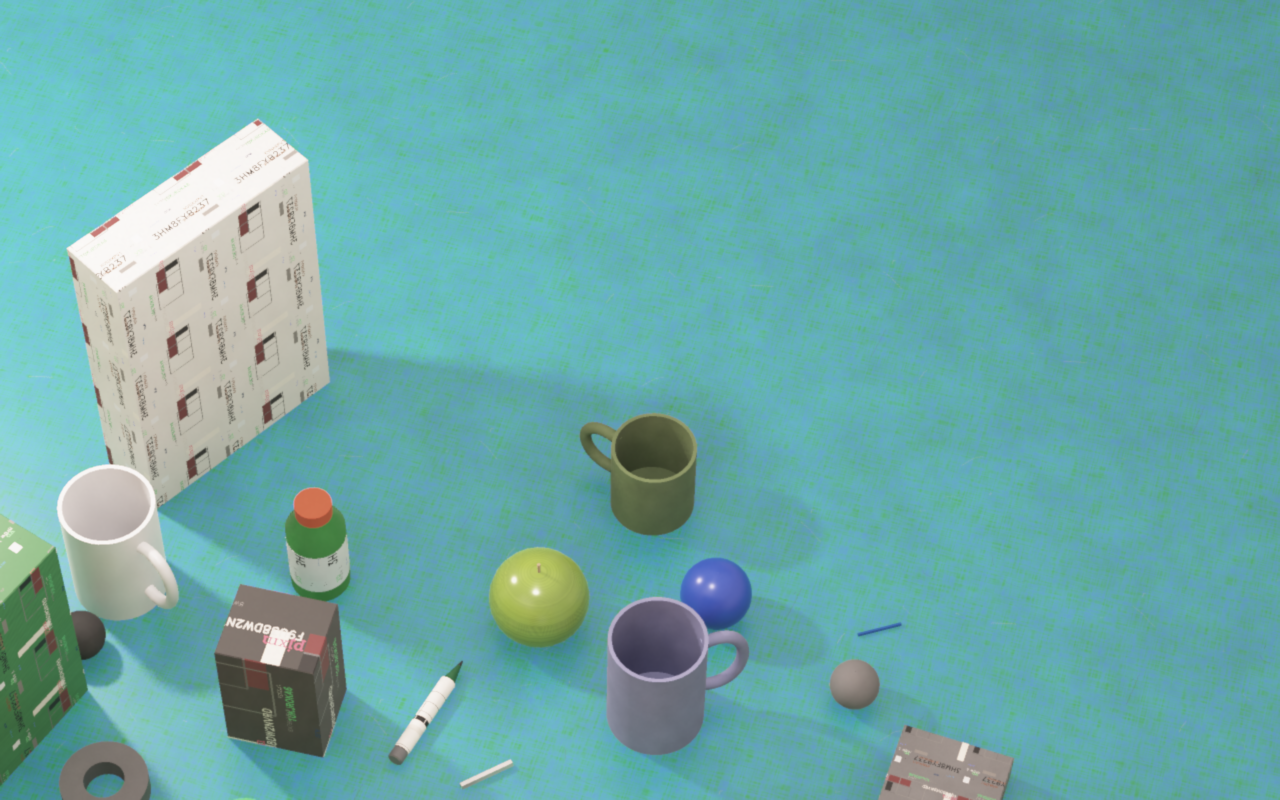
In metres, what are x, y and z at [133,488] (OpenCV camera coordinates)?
(-0.406, 0.071, 2.597)

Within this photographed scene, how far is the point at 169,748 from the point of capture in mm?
2553

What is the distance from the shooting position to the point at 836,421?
2757mm

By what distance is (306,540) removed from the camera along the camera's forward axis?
2576 millimetres

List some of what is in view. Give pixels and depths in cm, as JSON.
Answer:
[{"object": "bottle", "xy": [317, 546], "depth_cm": 257.8}, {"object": "mug", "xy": [648, 471], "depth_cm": 271.7}]

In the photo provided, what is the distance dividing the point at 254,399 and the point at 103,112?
402 millimetres

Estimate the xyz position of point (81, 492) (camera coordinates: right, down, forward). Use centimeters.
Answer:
(-44.6, 7.4, 259.0)

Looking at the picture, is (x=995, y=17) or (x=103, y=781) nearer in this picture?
(x=103, y=781)

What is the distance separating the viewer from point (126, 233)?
2.493 m

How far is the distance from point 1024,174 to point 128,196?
0.805 metres

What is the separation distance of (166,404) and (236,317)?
90mm

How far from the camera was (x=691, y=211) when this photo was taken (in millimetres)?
2895

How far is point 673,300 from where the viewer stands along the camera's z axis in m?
2.833

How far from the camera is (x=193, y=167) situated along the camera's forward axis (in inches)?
99.78

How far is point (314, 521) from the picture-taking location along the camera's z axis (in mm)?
2563

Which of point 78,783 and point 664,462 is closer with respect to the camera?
point 78,783

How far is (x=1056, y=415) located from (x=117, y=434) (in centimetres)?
79.1

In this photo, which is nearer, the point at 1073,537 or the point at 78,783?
the point at 78,783
